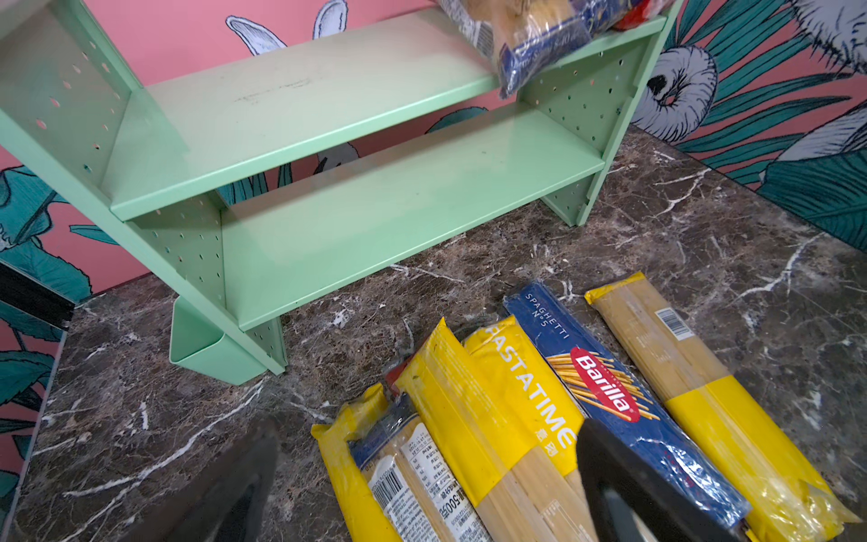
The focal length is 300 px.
Fill the blank with left or right so the sentence is correct for the camera view: 'The gripper is not to the ___ of the blue-ended pack at pixel [612, 398].' right
If this image were spun half a turn, would the gripper appear right of the blue-ended pack at pixel [612, 398]? yes
